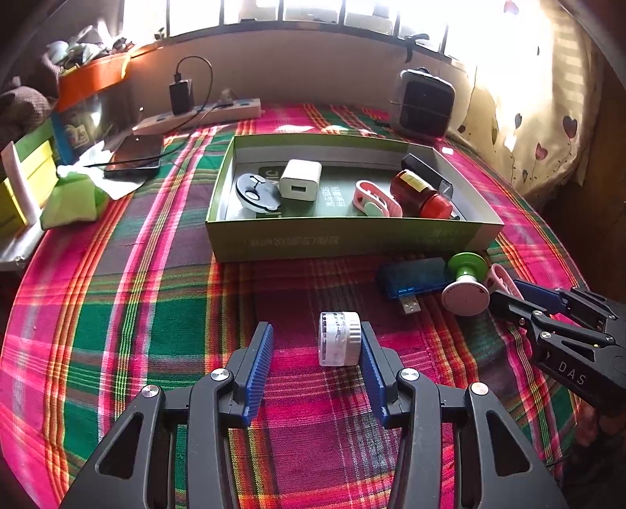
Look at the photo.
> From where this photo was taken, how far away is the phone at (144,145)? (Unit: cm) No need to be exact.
25 cm
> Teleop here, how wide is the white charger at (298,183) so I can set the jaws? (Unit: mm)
32 mm
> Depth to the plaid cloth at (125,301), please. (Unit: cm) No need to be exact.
13 cm
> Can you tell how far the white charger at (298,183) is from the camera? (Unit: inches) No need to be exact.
8 in
